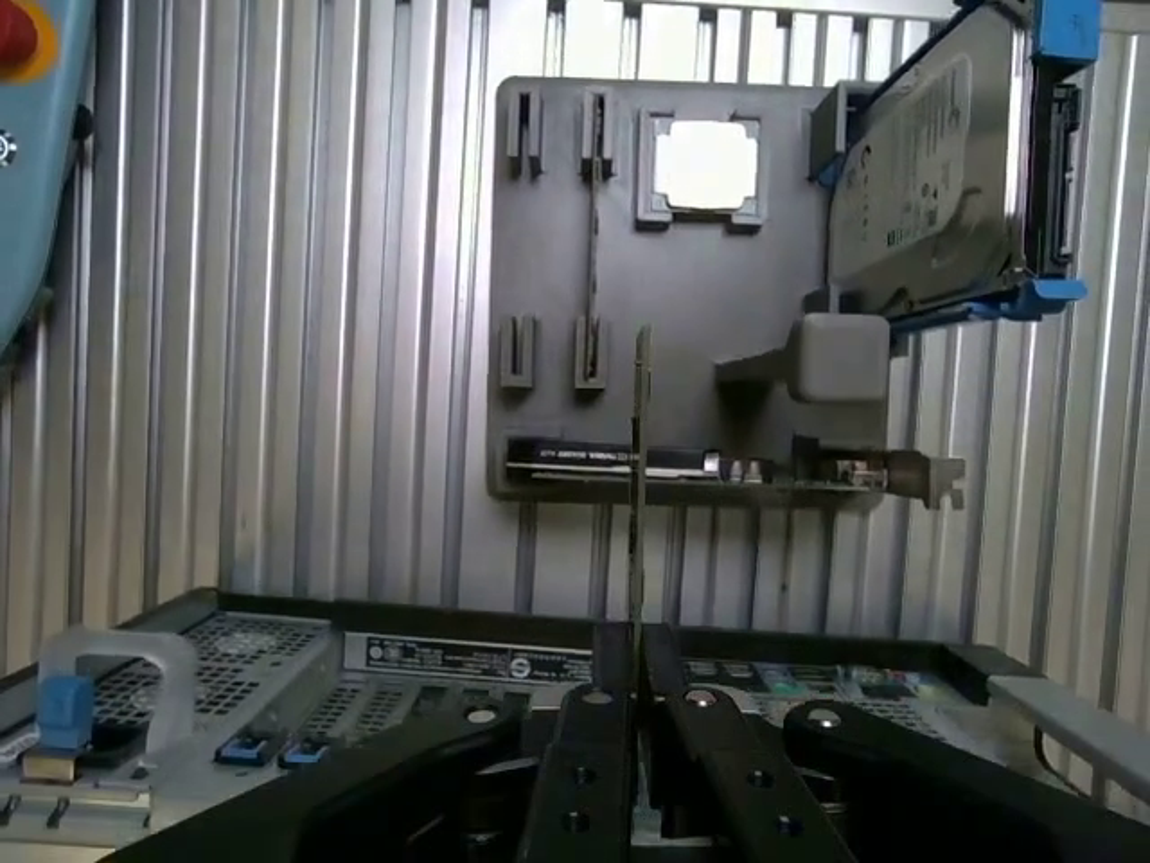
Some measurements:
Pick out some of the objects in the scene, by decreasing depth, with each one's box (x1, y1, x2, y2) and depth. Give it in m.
- gray plastic tray: [487, 79, 886, 502]; 0.360 m
- silver hard drive: [828, 5, 1033, 316]; 0.261 m

